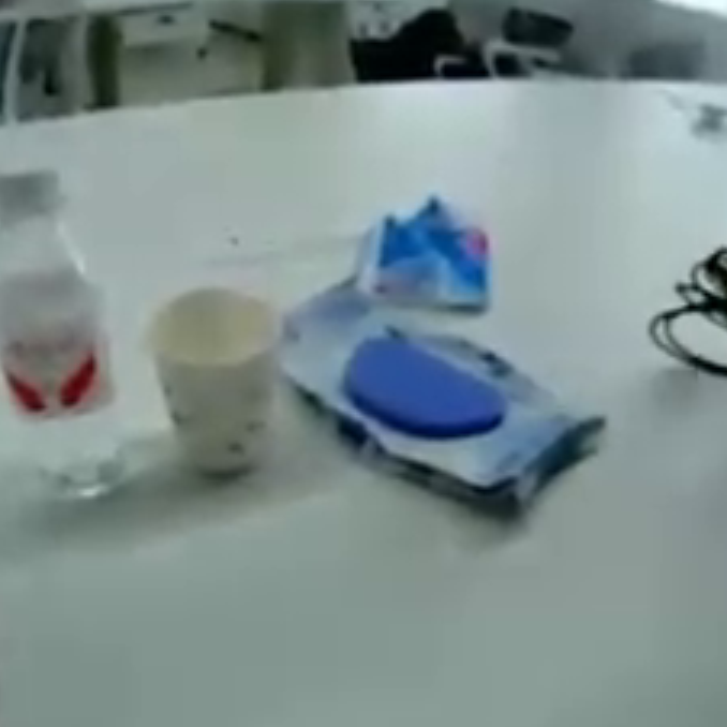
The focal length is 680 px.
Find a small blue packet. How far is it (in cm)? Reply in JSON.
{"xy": [419, 262], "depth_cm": 52.1}
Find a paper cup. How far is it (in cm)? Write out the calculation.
Location: (210, 336)
Edge pixels: (213, 291), (213, 474)
Span in pixels = 474 − 291 = 183 px
True span ≈ 9.9 cm
Depth = focal length × true span ÷ span in pixels = 680 × 9.9 ÷ 183 = 36.8 cm
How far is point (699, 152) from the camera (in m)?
1.01
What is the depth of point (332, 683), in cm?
24.9
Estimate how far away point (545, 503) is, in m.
0.35
